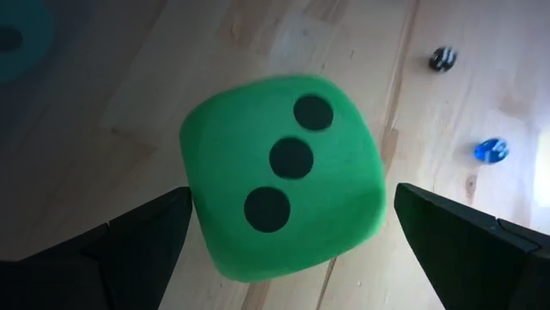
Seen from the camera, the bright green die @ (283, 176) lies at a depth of 11 cm.
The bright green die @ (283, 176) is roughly 8 cm across.
